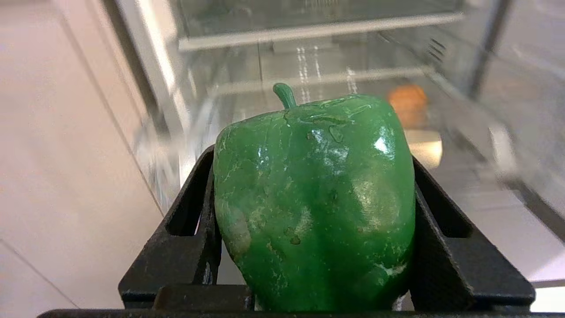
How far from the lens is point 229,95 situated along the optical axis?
60.6 centimetres

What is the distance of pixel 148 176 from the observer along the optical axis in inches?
25.73

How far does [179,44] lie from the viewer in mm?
503

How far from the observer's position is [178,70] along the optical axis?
510 millimetres

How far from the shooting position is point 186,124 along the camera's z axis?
54.3 cm

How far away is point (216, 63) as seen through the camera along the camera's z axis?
56.6 centimetres

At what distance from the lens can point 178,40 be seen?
498 millimetres

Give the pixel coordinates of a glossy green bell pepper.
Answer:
(315, 199)

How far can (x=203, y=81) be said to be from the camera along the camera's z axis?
22.81 inches
